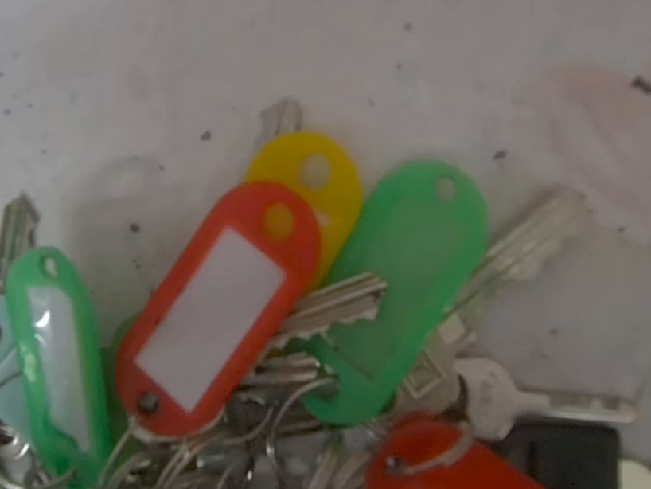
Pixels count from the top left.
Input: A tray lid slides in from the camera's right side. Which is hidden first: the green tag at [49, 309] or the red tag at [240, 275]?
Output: The red tag.
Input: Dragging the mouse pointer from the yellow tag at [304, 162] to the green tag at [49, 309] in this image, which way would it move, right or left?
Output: Left.
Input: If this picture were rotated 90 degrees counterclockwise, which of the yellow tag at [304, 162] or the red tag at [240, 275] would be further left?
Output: The yellow tag.
